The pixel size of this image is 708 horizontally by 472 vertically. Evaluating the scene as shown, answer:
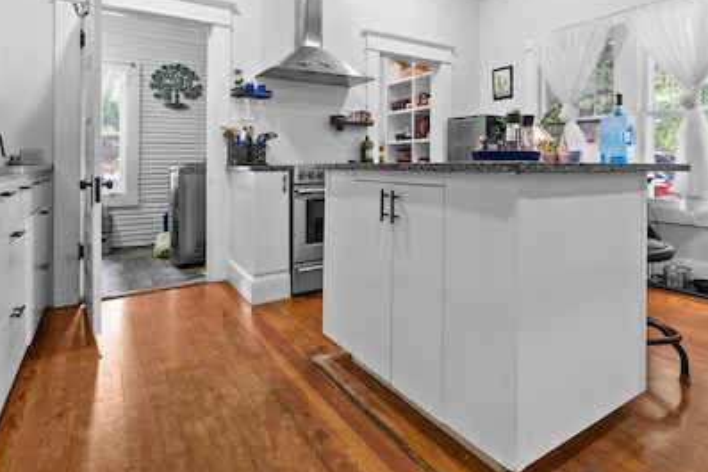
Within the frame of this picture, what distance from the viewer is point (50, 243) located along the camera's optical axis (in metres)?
3.50

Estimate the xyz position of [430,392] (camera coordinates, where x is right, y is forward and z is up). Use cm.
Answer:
(27, 164, -54)

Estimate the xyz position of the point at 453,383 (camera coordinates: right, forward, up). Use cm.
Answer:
(33, 153, -48)

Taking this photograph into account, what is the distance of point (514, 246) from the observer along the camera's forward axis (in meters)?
1.27

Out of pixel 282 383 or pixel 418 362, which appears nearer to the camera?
pixel 418 362

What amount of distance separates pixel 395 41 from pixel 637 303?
13.1 feet

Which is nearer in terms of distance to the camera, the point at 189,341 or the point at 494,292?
the point at 494,292

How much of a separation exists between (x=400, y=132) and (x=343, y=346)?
4.45m

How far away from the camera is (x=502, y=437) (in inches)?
52.9

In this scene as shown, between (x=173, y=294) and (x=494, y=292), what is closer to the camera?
(x=494, y=292)

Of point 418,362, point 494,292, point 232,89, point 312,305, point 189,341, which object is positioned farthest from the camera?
point 232,89

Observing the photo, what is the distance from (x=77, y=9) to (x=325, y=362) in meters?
2.87

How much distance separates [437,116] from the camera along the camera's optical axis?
212 inches

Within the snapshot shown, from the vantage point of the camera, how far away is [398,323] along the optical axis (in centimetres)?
181

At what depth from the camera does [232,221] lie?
4.05 meters

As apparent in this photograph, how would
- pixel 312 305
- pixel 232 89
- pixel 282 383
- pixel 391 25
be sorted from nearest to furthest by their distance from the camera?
1. pixel 282 383
2. pixel 312 305
3. pixel 232 89
4. pixel 391 25

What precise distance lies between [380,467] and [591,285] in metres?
0.88

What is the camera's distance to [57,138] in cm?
351

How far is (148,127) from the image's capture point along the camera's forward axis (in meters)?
6.09

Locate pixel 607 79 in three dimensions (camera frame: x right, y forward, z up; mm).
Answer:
(2273, 4123, 1400)

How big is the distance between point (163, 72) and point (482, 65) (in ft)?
12.4

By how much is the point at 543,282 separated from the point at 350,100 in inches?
146

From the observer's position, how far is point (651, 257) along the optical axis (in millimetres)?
2315
